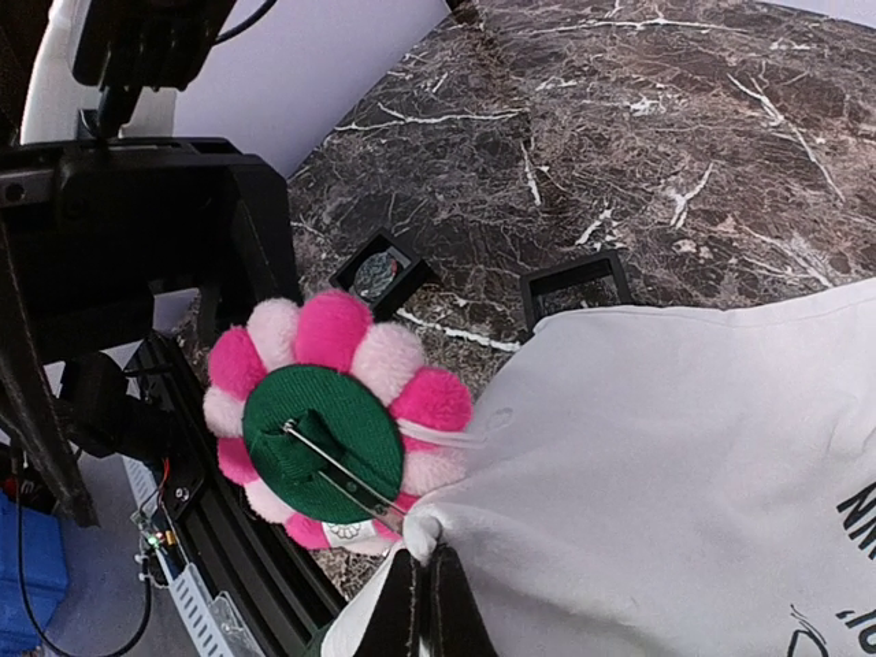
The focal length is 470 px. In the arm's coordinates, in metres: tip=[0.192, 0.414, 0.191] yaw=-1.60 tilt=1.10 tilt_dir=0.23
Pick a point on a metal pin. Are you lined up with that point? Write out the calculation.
Metal pin: at (357, 492)
Going straight down, the gripper lands at: (571, 582)
Error right in the picture ≈ -0.013 m
Error up in the picture ≈ 0.017 m
Picture right, in the arm's axes = (cos(yaw), sin(yaw)) = (cos(-1.60), sin(-1.60)) = (-0.029, -1.000)
Picture up, in the arm's axes = (-sin(yaw), cos(yaw)) = (1.000, -0.029)
Move = error right × picture right + error up × picture up = -0.013 × (-0.029, -1.000) + 0.017 × (1.000, -0.029) = (0.017, 0.013) m
Goal = tip + move = (0.192, 0.414) + (0.017, 0.013) = (0.209, 0.427) m
Distance to move = √(0.017² + 0.013²) = 0.021 m
Lined up (within 0.02 m)? 0.021 ≥ 0.02, so no
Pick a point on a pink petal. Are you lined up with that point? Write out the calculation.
Pink petal: at (336, 320)
Going straight down, the gripper lands at: (571, 582)
Error right in the picture ≈ -0.005 m
Error up in the picture ≈ 0.047 m
Picture right, in the arm's axes = (cos(yaw), sin(yaw)) = (cos(-1.60), sin(-1.60)) = (-0.029, -1.000)
Picture up, in the arm's axes = (-sin(yaw), cos(yaw)) = (1.000, -0.029)
Move = error right × picture right + error up × picture up = -0.005 × (-0.029, -1.000) + 0.047 × (1.000, -0.029) = (0.047, 0.004) m
Goal = tip + move = (0.192, 0.414) + (0.047, 0.004) = (0.239, 0.418) m
Distance to move = √(0.047² + 0.004²) = 0.047 m
Lined up (within 0.02 m)? 0.047 ≥ 0.02, so no
